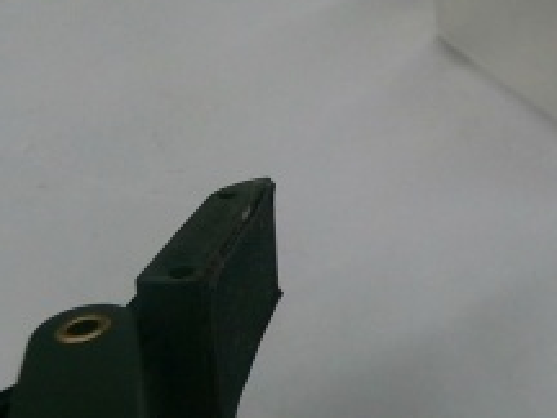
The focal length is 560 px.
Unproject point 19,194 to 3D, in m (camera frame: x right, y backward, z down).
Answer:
(-0.101, -0.245, -0.006)

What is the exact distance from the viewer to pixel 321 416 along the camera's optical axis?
16.3cm

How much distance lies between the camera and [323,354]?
0.174 metres

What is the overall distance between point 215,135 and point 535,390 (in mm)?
161

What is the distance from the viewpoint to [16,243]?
22.8cm

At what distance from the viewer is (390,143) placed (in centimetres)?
22.4

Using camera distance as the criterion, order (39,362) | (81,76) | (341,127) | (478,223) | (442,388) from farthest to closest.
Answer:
(81,76)
(341,127)
(478,223)
(442,388)
(39,362)

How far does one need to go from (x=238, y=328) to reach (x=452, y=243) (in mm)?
124

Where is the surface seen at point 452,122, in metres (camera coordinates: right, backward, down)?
(0.073, -0.224, -0.036)

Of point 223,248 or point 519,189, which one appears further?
point 519,189

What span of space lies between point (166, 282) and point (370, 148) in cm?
16.3

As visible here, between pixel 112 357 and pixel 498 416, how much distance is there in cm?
12.3

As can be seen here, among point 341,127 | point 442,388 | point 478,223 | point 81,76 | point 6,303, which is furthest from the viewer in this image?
point 81,76

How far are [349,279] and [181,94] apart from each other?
0.129 meters

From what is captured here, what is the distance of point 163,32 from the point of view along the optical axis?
0.995ft

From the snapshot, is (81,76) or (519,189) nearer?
(519,189)

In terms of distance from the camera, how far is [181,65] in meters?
0.281

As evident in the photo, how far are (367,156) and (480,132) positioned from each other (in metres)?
0.048

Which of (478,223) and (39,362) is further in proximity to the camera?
(478,223)

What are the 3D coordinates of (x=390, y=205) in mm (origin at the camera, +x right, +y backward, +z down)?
(42, -205, -1)

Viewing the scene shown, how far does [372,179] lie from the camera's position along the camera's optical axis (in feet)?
0.702

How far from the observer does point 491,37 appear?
220mm

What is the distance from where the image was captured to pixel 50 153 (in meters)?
0.258
